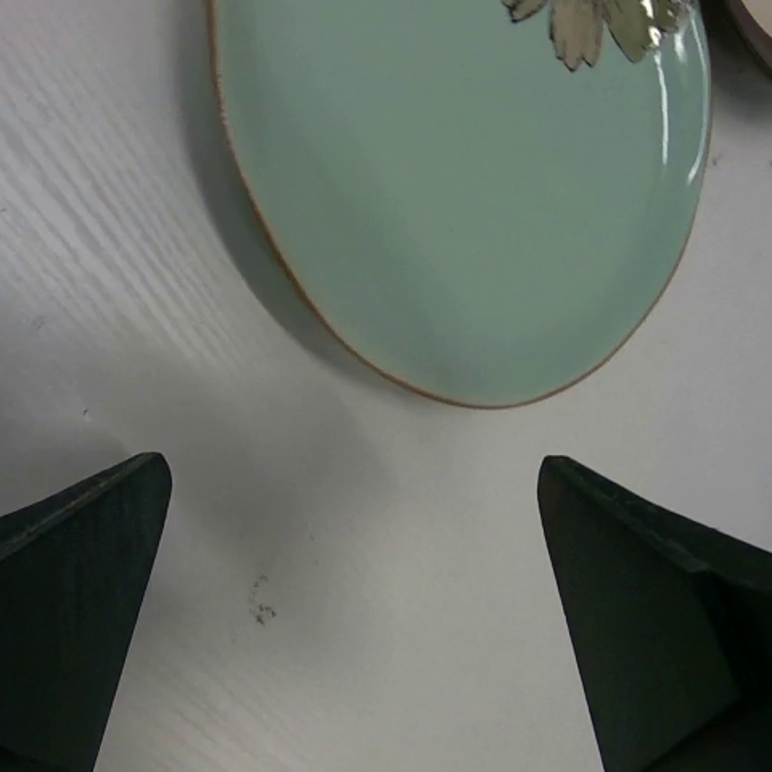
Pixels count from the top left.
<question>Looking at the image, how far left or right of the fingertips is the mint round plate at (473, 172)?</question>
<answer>38mm right.</answer>
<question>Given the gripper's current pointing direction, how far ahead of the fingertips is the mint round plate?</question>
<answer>111mm.</answer>
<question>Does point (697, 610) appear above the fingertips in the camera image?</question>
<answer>No.</answer>
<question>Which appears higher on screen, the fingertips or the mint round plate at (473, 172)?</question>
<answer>The mint round plate at (473, 172).</answer>
